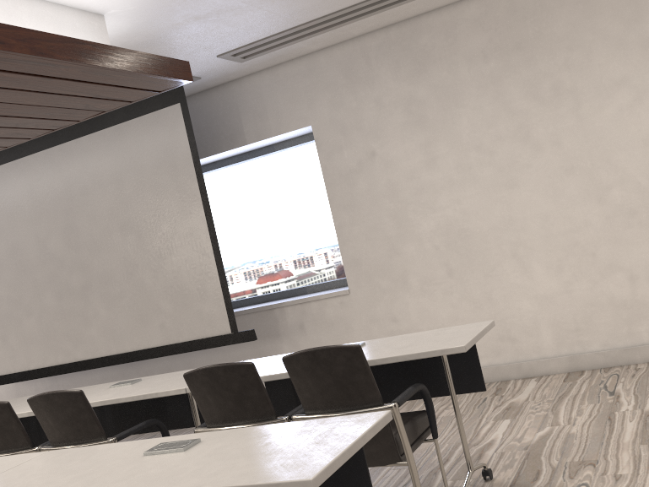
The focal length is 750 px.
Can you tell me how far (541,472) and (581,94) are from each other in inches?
112

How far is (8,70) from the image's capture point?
3.50 m

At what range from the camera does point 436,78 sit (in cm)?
581

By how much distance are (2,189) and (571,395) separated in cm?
529

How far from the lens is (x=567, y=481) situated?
3.55 m

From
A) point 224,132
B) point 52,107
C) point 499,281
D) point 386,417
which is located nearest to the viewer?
point 386,417

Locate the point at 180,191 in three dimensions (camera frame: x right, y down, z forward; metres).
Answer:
(-1.19, -0.43, 6.18)

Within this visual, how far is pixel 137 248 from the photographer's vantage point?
6.43 m

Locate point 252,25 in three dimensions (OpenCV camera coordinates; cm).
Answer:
(-50, -151, 515)

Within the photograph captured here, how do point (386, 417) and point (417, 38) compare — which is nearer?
point (386, 417)

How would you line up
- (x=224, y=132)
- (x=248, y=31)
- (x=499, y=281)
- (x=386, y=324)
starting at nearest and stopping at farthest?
(x=248, y=31) < (x=499, y=281) < (x=386, y=324) < (x=224, y=132)

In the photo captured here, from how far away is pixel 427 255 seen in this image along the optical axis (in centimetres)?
599

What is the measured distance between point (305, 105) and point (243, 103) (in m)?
0.62

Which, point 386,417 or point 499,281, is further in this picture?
point 499,281

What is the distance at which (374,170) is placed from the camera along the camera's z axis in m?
6.11

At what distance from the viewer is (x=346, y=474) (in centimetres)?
249

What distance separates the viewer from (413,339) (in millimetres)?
3727

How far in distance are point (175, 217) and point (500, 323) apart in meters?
2.76

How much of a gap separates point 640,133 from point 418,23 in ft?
6.17

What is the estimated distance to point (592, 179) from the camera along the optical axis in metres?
5.39

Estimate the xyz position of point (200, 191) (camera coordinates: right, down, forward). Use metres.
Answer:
(-1.01, -0.43, 6.10)

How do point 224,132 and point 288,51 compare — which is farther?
point 224,132

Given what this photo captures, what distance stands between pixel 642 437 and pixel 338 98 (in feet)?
11.6
